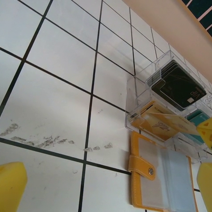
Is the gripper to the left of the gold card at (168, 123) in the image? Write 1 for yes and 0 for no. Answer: 1
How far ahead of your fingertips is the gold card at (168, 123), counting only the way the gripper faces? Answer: ~173mm
